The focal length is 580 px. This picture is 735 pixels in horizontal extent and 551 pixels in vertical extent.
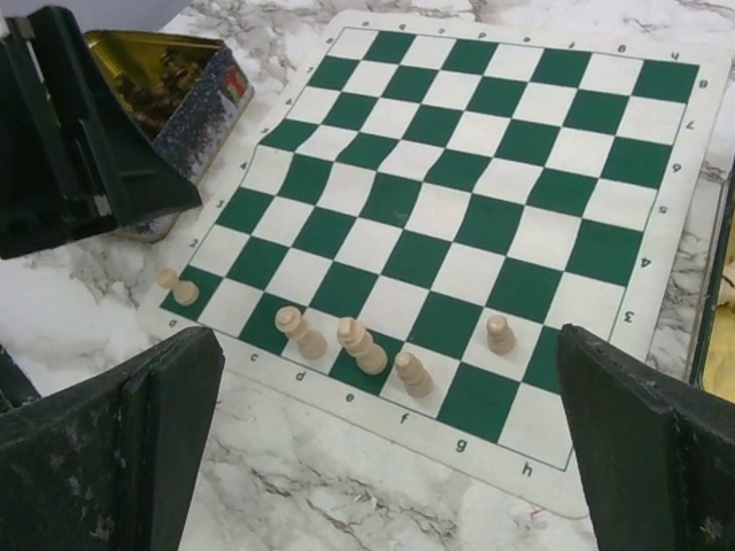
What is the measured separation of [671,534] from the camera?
8.2 cm

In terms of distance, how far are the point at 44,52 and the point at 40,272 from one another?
284 millimetres

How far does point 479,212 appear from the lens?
0.383 meters

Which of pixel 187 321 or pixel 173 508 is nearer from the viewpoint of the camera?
pixel 173 508

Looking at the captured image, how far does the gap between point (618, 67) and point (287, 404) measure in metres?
0.329

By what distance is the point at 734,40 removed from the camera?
388 mm

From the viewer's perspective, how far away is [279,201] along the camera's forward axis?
44.3cm

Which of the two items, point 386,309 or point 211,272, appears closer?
point 386,309

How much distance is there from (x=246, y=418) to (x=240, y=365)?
0.036m

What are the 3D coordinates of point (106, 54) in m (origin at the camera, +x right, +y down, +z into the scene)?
(-0.246, -0.209, 0.560)

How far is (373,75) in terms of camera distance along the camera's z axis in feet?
1.572

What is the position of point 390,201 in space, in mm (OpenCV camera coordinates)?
(17, -52, 410)

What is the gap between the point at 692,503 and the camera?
76 mm

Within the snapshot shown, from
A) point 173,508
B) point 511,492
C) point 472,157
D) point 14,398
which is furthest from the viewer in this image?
point 14,398

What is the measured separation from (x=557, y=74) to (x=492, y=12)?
9.6cm

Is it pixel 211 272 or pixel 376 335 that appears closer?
pixel 376 335

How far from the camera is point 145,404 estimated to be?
111 mm

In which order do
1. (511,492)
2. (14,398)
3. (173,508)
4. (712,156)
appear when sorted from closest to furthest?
(173,508), (511,492), (712,156), (14,398)

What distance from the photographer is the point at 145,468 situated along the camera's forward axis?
0.111m

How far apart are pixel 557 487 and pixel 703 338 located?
104 millimetres

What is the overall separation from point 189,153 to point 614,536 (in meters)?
0.431

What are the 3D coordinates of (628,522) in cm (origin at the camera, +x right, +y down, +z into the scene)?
(4.5, 4.3, 9.9)

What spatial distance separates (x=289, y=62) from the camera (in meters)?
0.525
